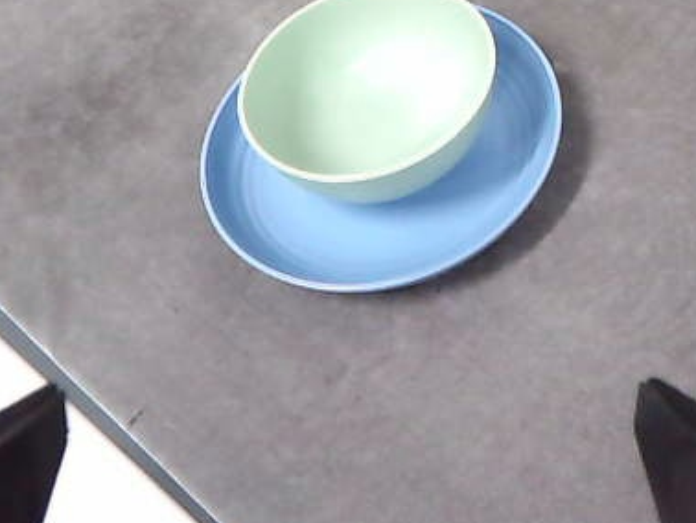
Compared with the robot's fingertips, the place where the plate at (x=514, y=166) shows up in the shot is higher.
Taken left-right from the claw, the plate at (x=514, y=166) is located 3.3 inches to the right.
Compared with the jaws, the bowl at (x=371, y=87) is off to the right.
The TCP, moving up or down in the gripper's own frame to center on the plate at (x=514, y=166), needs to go 2.5 inches down.
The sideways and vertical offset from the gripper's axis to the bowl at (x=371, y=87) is 0.4 inches to the right and 1.4 inches down.
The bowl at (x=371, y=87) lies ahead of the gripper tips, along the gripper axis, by 14.4 inches.
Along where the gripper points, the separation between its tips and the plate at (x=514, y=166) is 12.0 inches.
